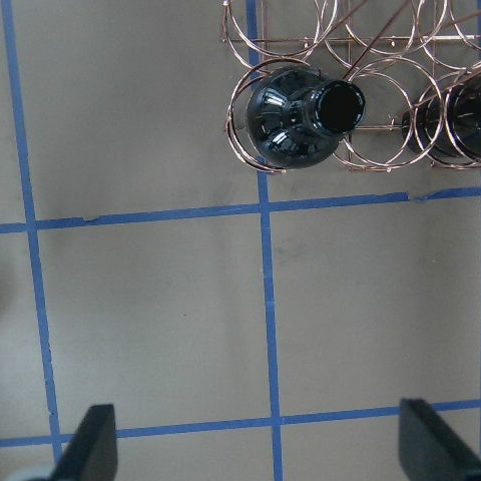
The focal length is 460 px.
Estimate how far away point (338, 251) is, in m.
0.493
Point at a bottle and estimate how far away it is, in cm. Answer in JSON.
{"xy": [285, 110], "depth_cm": 30.6}
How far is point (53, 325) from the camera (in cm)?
49.5
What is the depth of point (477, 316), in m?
0.507
